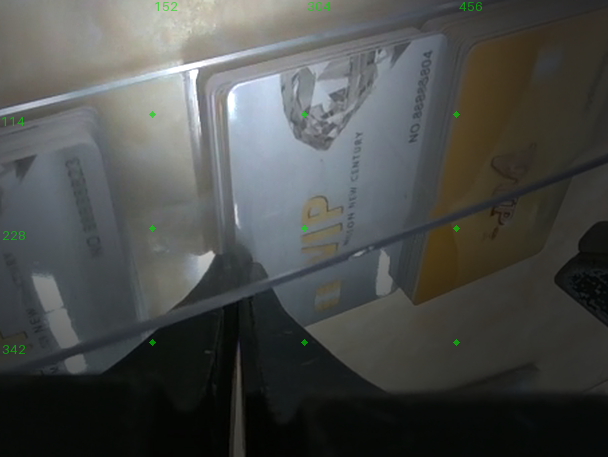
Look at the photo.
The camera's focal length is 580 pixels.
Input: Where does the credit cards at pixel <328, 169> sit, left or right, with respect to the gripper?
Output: right
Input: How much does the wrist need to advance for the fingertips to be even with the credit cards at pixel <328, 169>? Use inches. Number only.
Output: 0.5
